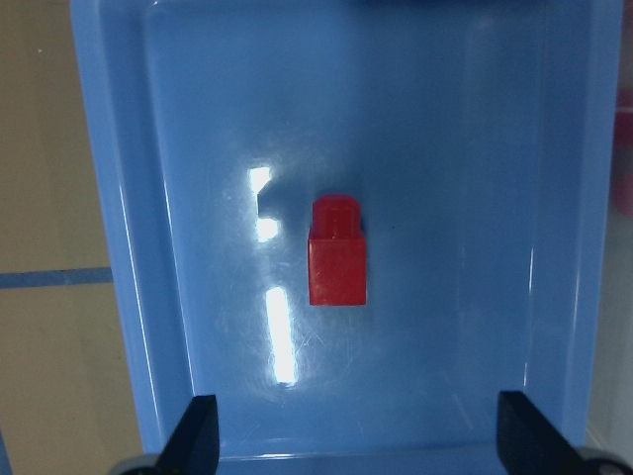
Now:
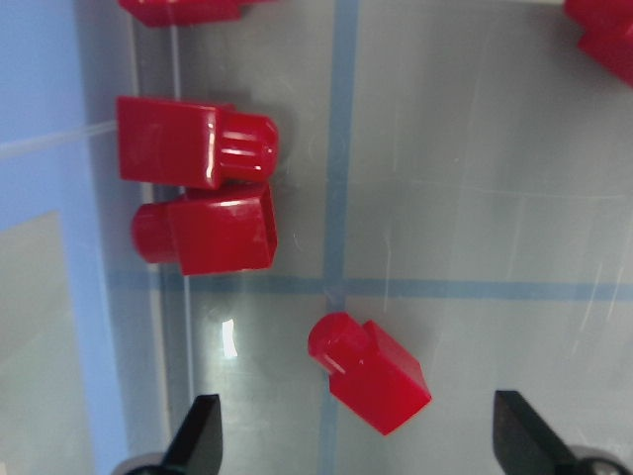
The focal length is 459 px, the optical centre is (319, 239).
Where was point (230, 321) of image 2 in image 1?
out of view
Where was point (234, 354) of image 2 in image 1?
out of view
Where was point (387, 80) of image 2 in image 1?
out of view
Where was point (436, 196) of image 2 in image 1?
out of view
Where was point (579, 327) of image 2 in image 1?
out of view
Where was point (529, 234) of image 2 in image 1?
out of view
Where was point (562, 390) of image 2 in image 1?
out of view
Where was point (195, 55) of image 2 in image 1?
out of view
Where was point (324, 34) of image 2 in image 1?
out of view
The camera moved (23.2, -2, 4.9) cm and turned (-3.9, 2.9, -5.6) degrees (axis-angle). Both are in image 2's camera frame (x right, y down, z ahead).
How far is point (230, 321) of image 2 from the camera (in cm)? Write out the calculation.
Match in image 1: out of view, so can't triangulate
Estimated depth ≈ 23.6 cm
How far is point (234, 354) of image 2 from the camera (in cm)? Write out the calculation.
Match in image 1: out of view, so can't triangulate
Estimated depth ≈ 24.3 cm
